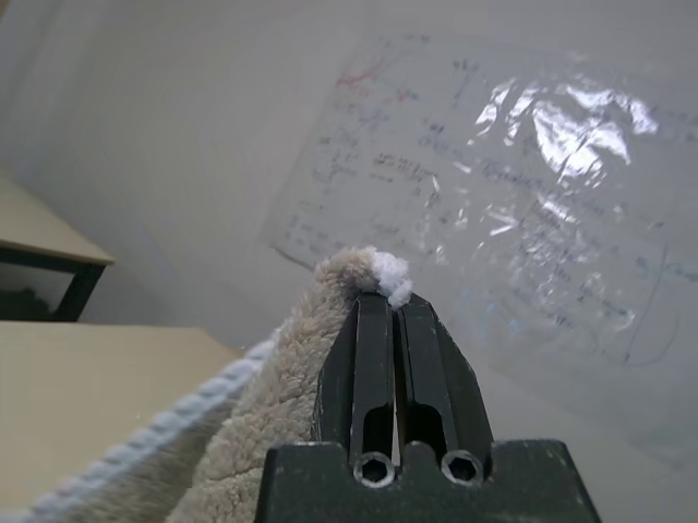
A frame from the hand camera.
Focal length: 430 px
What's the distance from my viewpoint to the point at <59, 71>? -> roughly 131.9 cm
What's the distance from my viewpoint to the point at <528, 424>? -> roughly 68.8 cm
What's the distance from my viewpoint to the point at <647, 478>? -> roughly 61.6 cm
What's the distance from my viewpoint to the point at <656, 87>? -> roughly 67.5 cm
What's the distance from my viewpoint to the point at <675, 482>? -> roughly 60.3 cm
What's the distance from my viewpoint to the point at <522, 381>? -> roughly 69.8 cm
